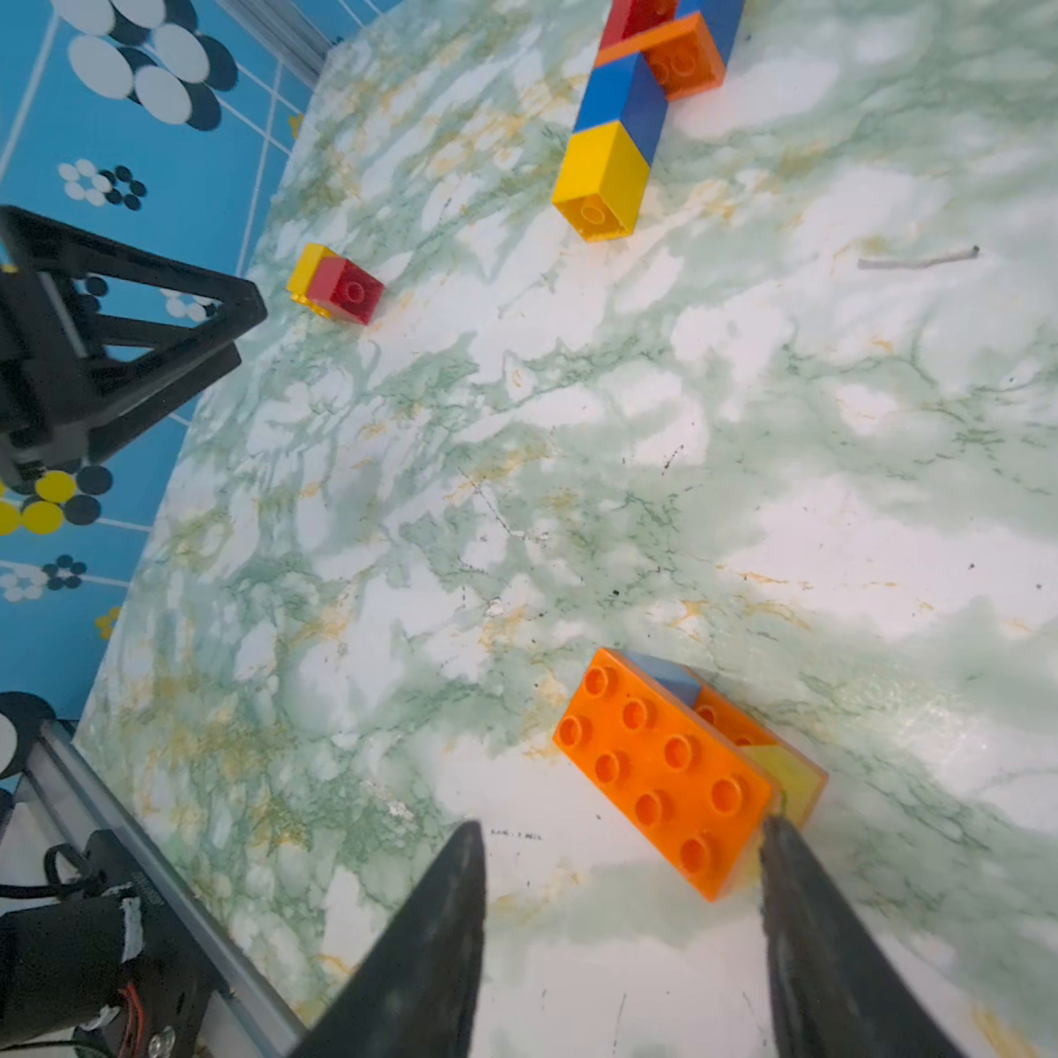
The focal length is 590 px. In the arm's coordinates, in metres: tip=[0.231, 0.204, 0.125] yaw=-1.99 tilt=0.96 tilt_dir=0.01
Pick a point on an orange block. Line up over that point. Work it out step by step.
Orange block: pixel (671, 778)
Where the gripper would land: (760, 830)
Error right in the picture ~ -0.023 m
Error up in the picture ~ 0.010 m
Picture right, in the arm's axes = (cos(yaw), sin(yaw)) = (cos(-1.99), sin(-1.99)) = (-0.407, -0.913)
Picture up, in the arm's axes = (-sin(yaw), cos(yaw)) = (0.913, -0.407)
Move = error right * picture right + error up * picture up = -0.023 * (-0.407, -0.913) + 0.010 * (0.913, -0.407) = (0.018, 0.017) m
Target = tip + move = (0.231, 0.204) + (0.018, 0.017) = (0.249, 0.221) m
Distance to move = sqrt(0.018**2 + 0.017**2) = 0.025 m
Already lined up (within 0.02 m)? 0.025 >= 0.02, so no
